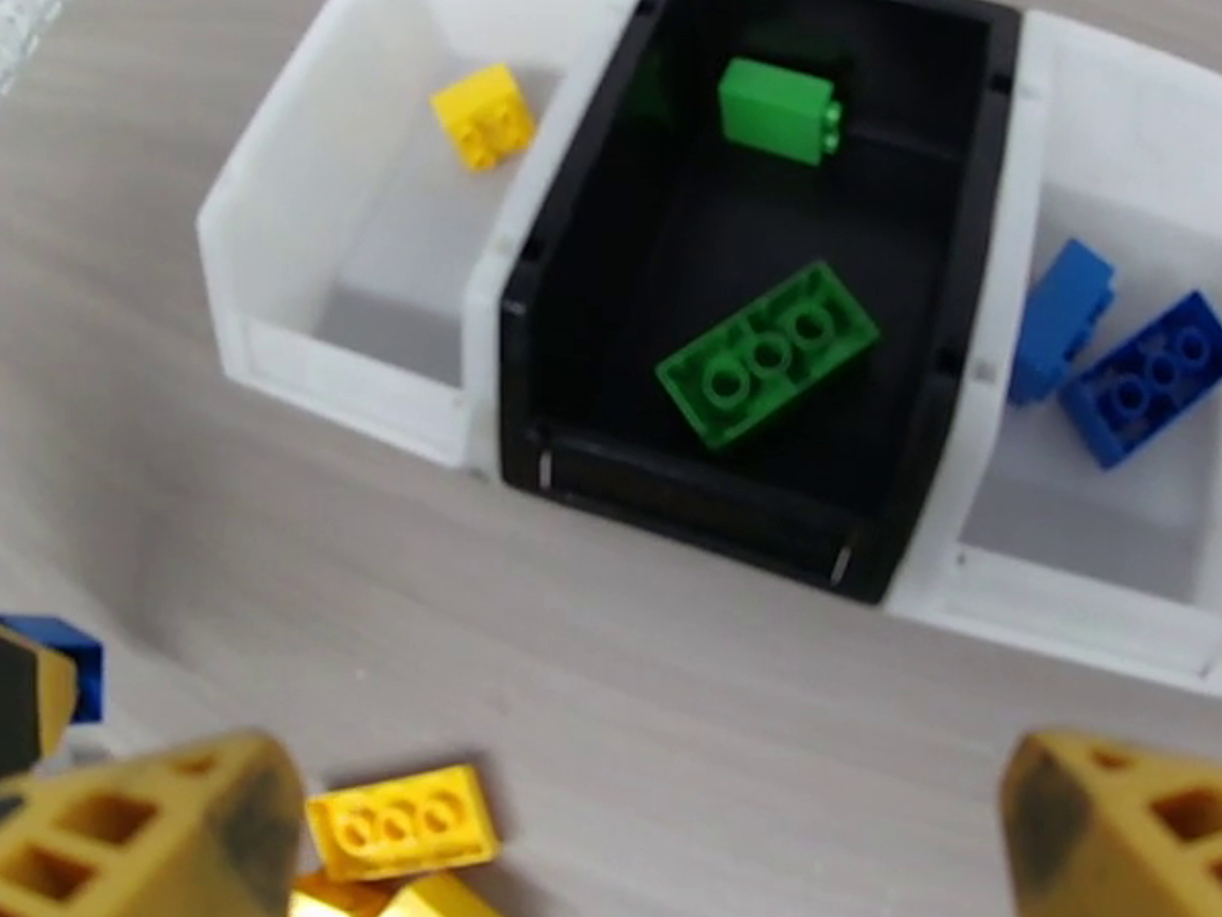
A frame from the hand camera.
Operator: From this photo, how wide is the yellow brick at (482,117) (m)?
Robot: I'd estimate 0.032 m.
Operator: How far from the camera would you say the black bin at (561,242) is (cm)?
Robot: Maybe 23.2 cm.
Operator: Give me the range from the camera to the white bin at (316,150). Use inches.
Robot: Close to 11.5 in.
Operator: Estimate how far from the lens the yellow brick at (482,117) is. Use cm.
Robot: I'd estimate 31.0 cm.
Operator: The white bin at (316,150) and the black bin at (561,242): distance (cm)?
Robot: It comes to 12.6 cm.
